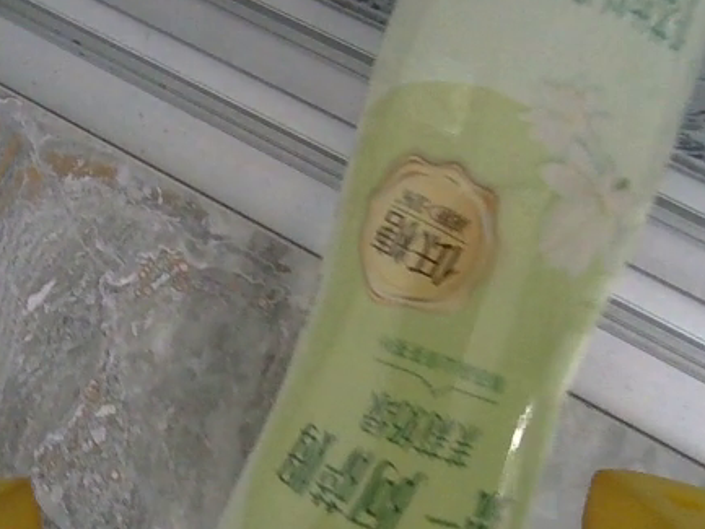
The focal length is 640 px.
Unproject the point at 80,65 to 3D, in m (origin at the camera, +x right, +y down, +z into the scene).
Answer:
(-0.082, -0.060, 0.186)

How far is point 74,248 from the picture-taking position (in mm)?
178

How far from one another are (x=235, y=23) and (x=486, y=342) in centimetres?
13.7

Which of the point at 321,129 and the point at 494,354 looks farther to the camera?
the point at 321,129

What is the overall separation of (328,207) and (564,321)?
77 millimetres

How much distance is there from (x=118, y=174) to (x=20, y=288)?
1.75 inches

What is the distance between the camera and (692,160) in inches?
8.01

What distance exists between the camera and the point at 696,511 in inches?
3.17

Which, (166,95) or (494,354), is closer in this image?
(494,354)

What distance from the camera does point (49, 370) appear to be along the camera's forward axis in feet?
0.579

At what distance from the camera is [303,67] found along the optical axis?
0.642 feet

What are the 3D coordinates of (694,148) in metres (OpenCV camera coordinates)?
(0.103, -0.035, 0.199)

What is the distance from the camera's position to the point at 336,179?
0.587 ft

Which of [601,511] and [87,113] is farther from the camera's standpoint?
[87,113]

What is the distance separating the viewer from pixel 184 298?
17.4 cm

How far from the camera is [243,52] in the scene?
7.65 inches

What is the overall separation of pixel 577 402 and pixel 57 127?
0.162m

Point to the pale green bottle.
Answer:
(451, 298)
